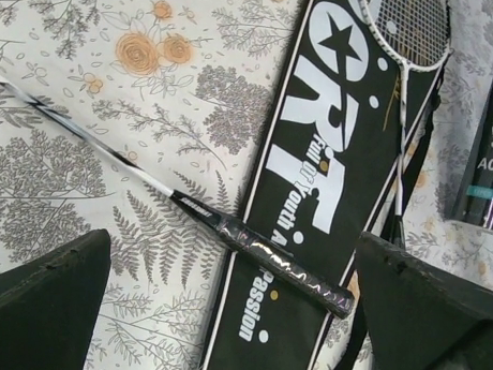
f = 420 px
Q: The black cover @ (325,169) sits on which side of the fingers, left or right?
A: right
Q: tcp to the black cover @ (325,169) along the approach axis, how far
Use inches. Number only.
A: 8.8
